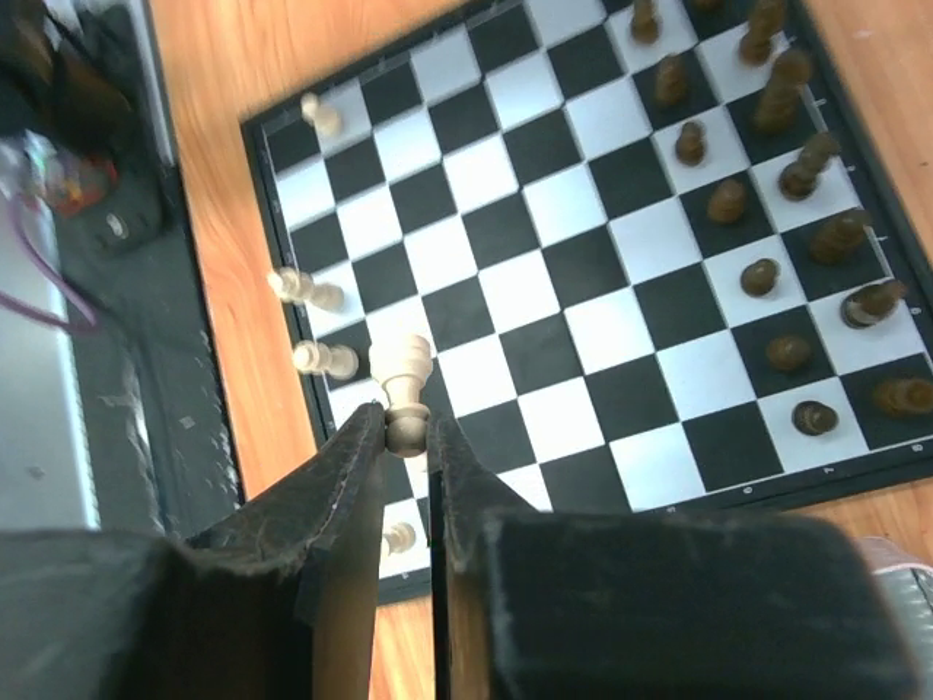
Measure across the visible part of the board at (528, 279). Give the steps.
True size ~ 31.6 cm
Edges: (293, 335), (893, 194)
Size in the image = sqrt((893 - 293)**2 + (335 - 194)**2) = 616 px
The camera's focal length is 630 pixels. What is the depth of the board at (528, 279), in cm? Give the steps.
Depth = focal length * true size / size in the image = 630 * 31.6 / 616 = 32.3 cm
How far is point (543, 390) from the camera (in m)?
0.326
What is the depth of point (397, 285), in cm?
35.9
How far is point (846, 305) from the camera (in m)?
0.273
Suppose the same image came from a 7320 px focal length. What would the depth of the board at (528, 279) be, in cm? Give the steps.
Depth = focal length * true size / size in the image = 7320 * 31.6 / 616 = 375.5 cm
